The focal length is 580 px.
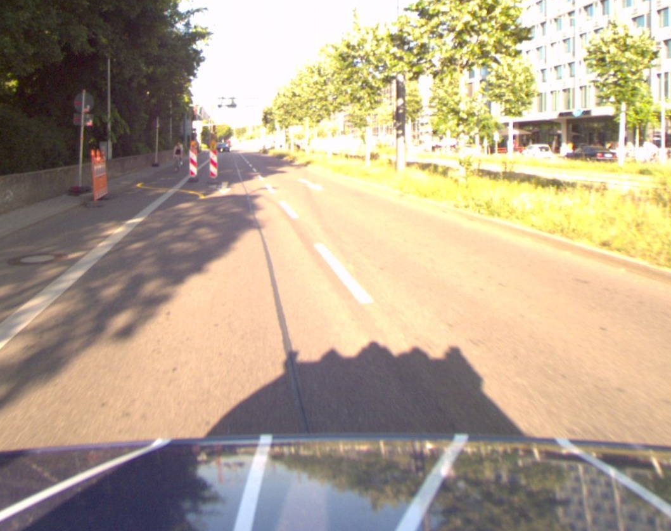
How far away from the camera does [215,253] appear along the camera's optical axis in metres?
8.60

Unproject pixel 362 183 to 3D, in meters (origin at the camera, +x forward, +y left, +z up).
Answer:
(19.18, -0.81, 2.73)

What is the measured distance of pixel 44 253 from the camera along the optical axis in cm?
857

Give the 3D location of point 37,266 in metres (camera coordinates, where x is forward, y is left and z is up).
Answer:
(7.71, 4.15, -0.04)

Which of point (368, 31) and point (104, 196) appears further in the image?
point (368, 31)

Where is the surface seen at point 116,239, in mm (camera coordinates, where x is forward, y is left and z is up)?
(9713, 3810, 428)

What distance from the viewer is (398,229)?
10.5 m

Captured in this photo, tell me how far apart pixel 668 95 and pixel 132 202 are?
43.1 metres

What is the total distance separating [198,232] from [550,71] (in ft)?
224

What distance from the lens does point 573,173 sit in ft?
80.4

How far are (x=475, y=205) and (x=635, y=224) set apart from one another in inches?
146

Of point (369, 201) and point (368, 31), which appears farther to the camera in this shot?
point (368, 31)

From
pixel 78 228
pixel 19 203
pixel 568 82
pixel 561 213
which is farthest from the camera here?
pixel 568 82

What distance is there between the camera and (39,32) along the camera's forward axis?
1317 cm

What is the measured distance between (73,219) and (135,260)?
5.15 m

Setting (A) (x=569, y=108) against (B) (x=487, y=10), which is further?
(A) (x=569, y=108)

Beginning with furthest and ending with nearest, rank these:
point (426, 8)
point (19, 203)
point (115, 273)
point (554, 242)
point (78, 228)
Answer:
point (426, 8), point (19, 203), point (78, 228), point (554, 242), point (115, 273)

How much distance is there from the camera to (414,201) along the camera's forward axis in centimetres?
1385

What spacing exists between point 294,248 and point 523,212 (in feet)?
14.0

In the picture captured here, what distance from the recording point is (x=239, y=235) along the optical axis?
33.0 feet

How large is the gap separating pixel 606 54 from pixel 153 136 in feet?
89.1

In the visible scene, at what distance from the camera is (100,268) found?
25.1ft

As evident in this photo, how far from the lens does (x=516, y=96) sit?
114 ft
